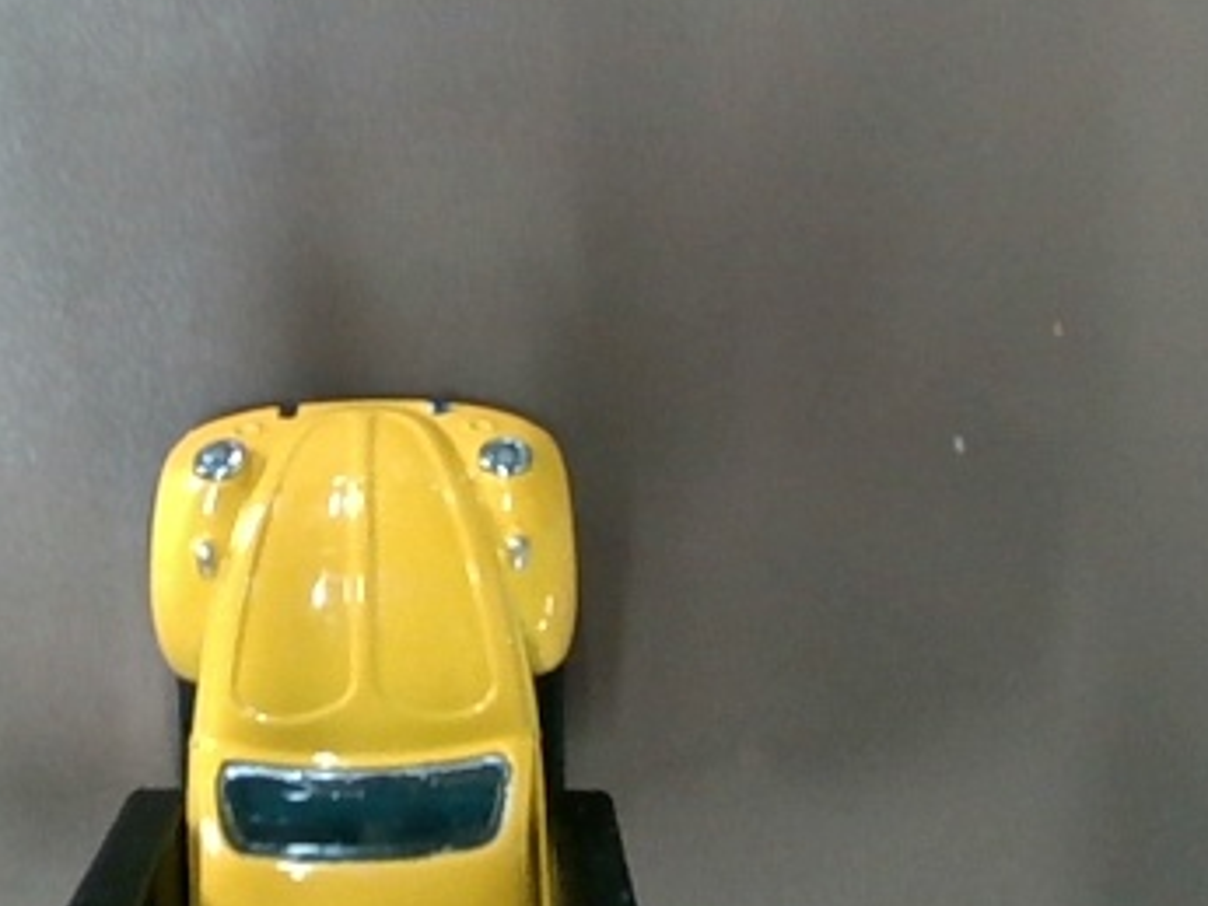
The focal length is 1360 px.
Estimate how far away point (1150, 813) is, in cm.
17.6
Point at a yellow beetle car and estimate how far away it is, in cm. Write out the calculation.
Pixel: (358, 554)
Endpoints: (187, 787), (544, 787)
Size in pixels = 544 − 187 = 357 px
Real size ≈ 3.6 cm
Distance from the camera = focal length × real size ÷ size in pixels = 1360 × 3.6 ÷ 357 = 13.7 cm
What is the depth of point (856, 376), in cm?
16.6
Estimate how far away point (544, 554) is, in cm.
14.8
